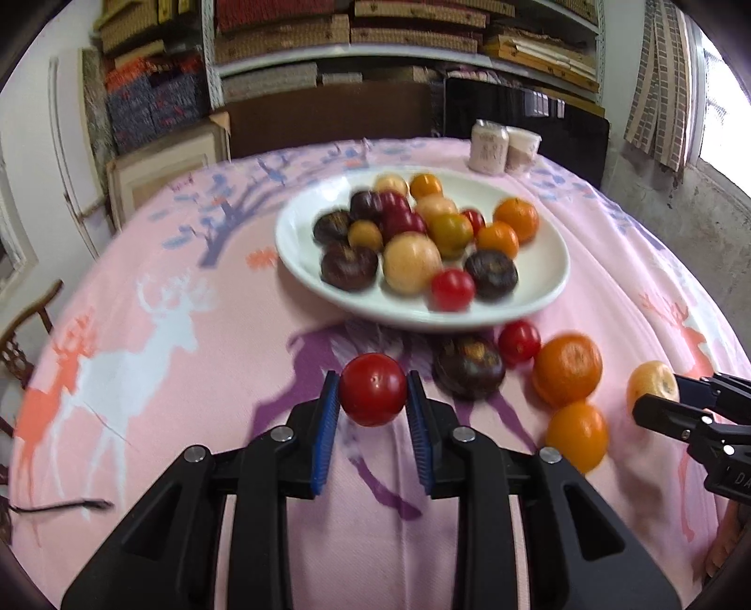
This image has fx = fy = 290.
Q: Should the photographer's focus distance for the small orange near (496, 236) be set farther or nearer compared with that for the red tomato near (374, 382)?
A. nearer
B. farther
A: B
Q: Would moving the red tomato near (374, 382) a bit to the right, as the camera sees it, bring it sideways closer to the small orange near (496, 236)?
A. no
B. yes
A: B
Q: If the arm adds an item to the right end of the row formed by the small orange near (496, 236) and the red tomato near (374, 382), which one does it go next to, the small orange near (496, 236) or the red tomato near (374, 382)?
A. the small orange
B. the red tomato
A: A
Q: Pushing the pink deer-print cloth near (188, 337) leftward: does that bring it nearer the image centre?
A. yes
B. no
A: B
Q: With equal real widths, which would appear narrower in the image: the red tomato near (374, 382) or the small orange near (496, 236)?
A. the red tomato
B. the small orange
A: B
